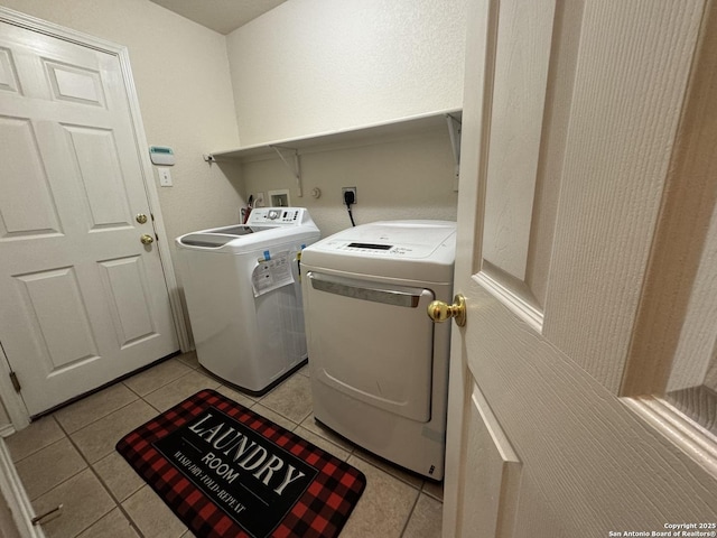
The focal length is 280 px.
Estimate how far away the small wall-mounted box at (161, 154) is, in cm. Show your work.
Endpoints: (149, 155), (174, 155)
Actual size ~ 16.9 cm
Size in pixels = 174 - 149 = 25 px
Depth = focal length * actual size / size in pixels = 280 * 16.9 / 25 = 189.3 cm
